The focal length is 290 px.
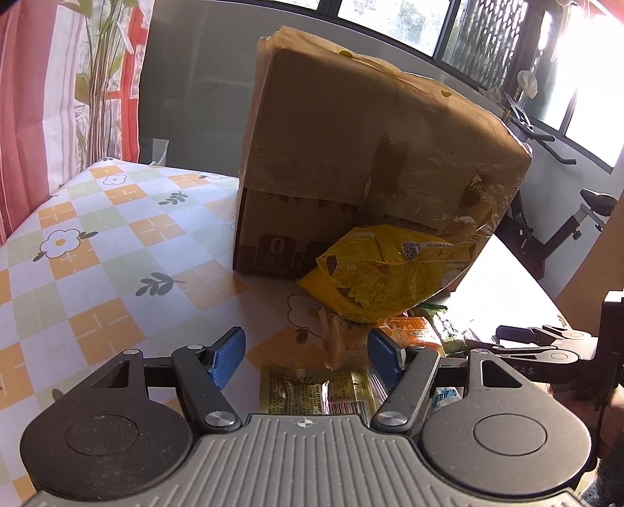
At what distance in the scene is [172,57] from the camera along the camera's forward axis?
0.990 meters

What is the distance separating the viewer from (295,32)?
0.160m

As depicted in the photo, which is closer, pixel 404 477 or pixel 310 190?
pixel 404 477

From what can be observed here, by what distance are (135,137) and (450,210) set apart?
0.757 metres

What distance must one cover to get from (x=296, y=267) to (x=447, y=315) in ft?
0.583

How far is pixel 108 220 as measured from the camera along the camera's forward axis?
0.984 ft

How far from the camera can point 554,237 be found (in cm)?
106.6

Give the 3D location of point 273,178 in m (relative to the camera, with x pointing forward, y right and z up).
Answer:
(0.230, -0.026, 0.069)

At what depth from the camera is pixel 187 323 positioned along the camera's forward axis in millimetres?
228

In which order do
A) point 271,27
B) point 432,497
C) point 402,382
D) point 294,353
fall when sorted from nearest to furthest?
point 432,497, point 402,382, point 294,353, point 271,27

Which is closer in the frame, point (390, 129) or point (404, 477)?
point (404, 477)

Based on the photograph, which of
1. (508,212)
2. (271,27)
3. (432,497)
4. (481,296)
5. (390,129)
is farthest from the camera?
(508,212)

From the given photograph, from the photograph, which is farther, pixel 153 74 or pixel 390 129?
pixel 153 74

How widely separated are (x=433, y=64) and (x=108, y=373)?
1.957m

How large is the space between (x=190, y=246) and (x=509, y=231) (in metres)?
1.605

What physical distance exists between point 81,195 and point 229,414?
42.7 centimetres

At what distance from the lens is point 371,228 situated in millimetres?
217

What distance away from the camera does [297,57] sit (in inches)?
6.63

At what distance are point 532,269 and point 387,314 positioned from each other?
1475 millimetres

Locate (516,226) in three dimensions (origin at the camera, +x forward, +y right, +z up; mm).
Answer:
(1134, 1017, 183)

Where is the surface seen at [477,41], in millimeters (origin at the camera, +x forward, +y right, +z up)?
(1292, 1175, 1529)

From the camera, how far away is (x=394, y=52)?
118.8 cm

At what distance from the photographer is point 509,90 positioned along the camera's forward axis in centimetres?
147.7
